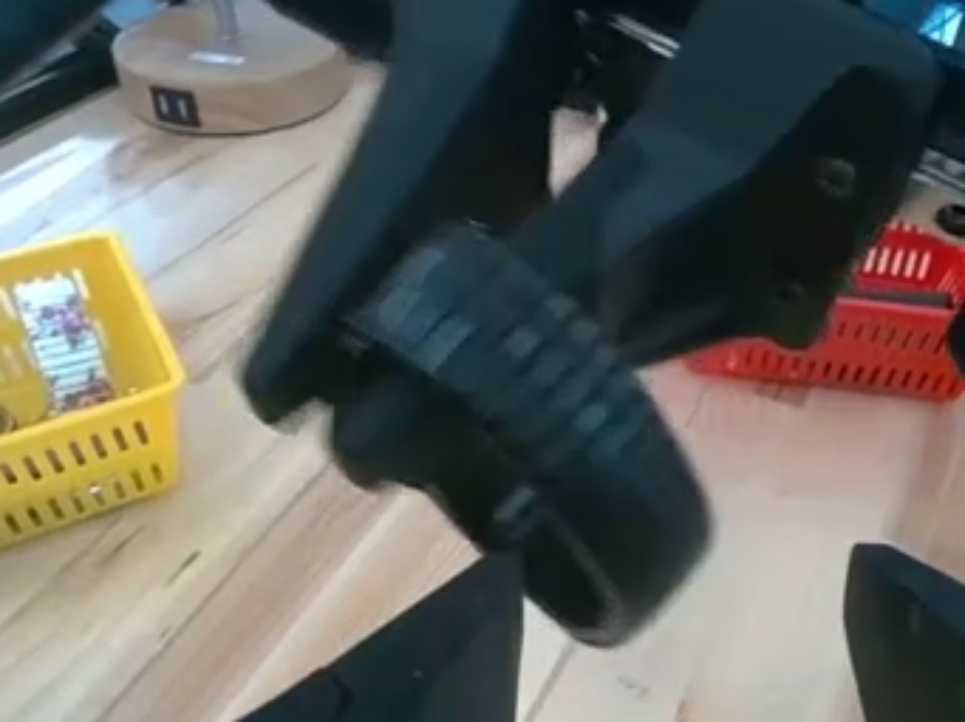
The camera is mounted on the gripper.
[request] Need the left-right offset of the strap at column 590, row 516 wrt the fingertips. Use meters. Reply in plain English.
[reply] I'd say 0.012m left.
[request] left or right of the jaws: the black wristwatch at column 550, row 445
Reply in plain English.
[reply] Left, that's it.
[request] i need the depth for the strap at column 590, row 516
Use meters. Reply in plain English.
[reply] Maybe 0.102m.
